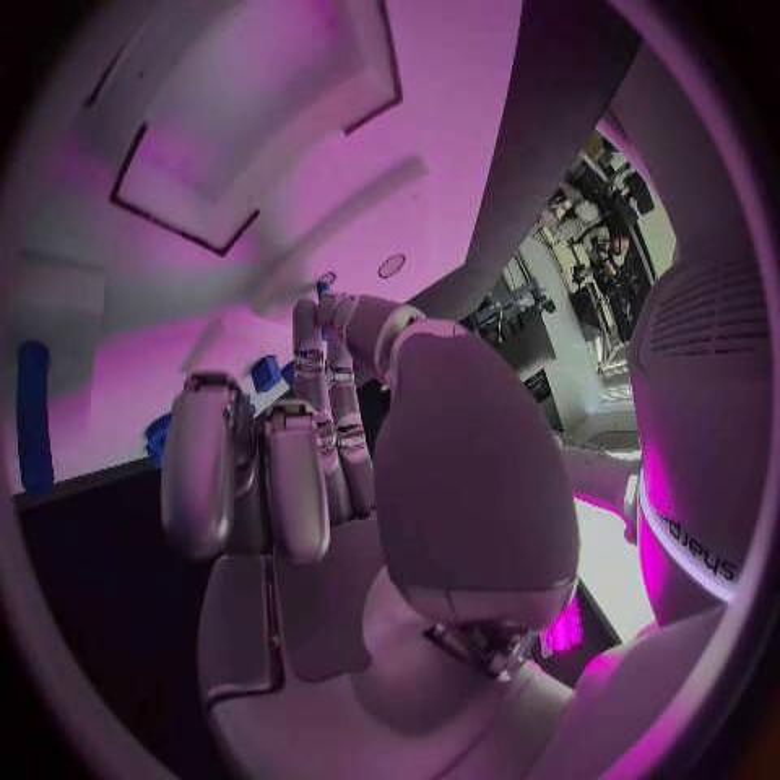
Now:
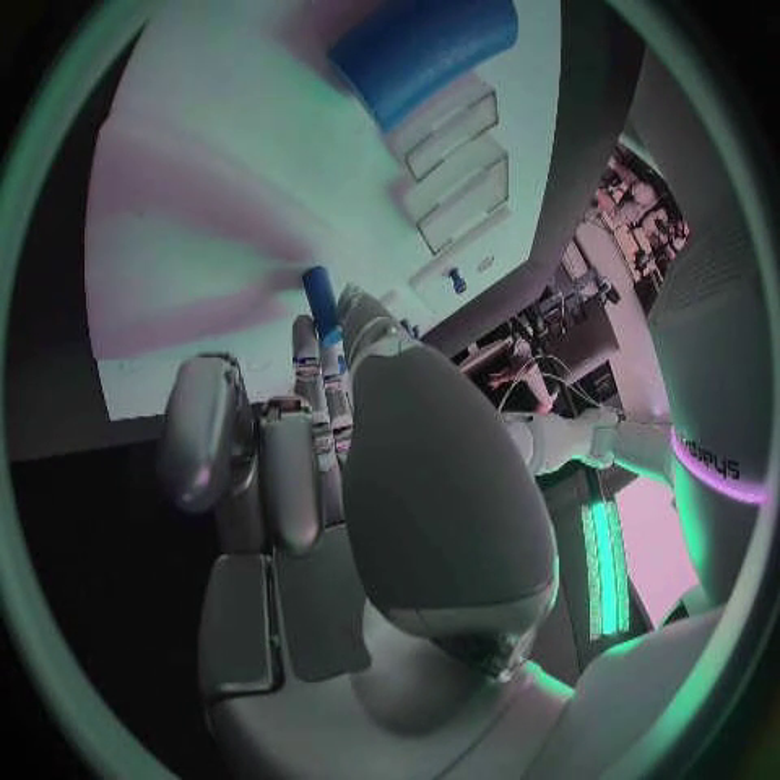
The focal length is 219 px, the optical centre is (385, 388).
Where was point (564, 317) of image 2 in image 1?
[502, 326]
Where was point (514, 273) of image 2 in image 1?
[444, 282]
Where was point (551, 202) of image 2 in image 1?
[504, 177]
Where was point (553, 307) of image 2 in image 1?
[491, 316]
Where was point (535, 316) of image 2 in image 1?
[472, 325]
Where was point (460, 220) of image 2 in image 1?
[274, 160]
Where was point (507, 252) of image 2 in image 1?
[432, 250]
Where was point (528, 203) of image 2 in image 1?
[467, 166]
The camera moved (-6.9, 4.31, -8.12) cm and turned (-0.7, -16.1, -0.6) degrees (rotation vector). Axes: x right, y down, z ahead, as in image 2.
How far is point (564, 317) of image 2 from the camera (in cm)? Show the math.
Match in image 1: (502, 326)
Lens distortion: too large to triangulate
Depth by eye ≈ 116.1 cm
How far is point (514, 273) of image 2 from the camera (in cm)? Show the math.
Match in image 1: (444, 282)
Lens distortion: too large to triangulate
Depth by eye ≈ 30.6 cm
